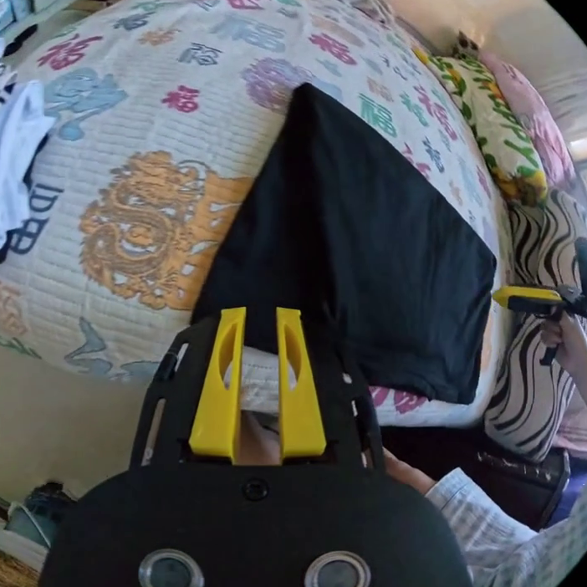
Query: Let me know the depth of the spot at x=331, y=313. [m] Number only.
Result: 0.278
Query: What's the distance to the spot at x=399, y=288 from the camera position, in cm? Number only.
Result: 35.2
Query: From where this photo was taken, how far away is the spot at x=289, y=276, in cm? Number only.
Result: 26.6
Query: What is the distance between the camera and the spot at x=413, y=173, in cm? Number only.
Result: 40.3
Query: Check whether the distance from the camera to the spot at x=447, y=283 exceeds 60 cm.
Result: no
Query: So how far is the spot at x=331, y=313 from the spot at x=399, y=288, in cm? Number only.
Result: 14.5
